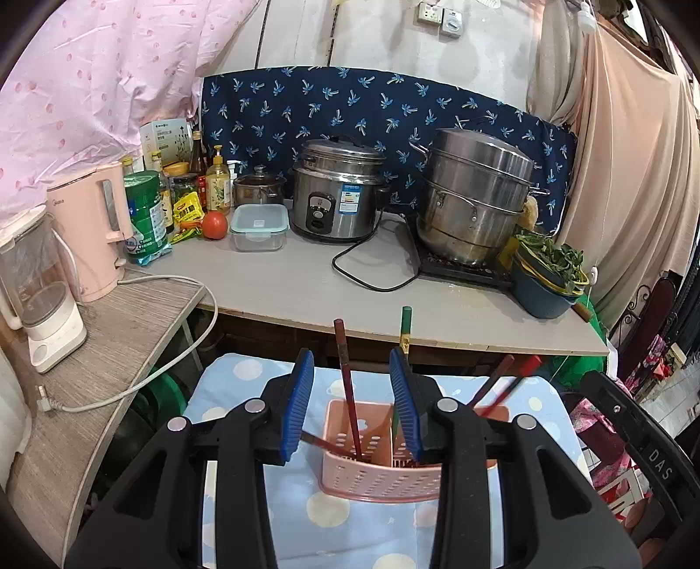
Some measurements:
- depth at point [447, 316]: 53.5 centimetres
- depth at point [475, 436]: 6.1 centimetres
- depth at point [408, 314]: 20.3 centimetres
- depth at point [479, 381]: 43.1 centimetres
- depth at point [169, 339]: 34.6 centimetres
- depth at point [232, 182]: 78.8 centimetres
